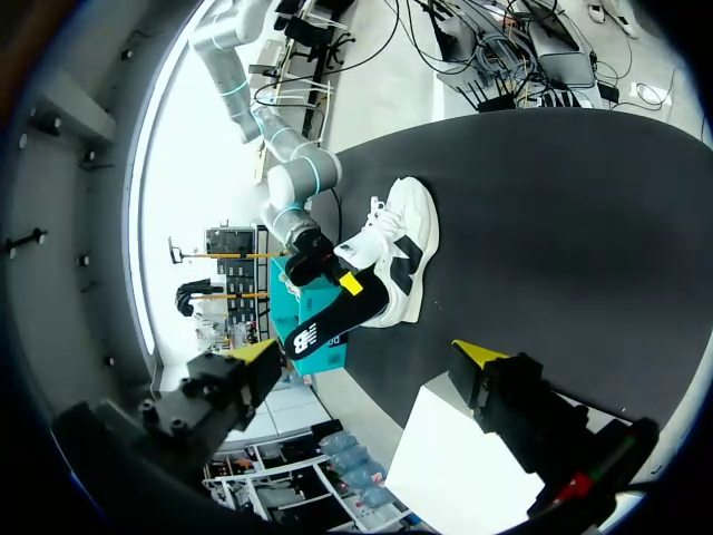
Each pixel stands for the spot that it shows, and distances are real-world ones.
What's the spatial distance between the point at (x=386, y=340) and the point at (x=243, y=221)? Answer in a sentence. My estimate is 3059 mm.
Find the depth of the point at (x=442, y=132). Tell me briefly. Looks like 380 mm.
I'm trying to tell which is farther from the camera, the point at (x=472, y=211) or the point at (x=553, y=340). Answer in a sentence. The point at (x=472, y=211) sits farther back.
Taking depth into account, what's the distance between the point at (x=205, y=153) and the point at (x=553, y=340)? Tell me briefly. About 3613 mm, straight-line.
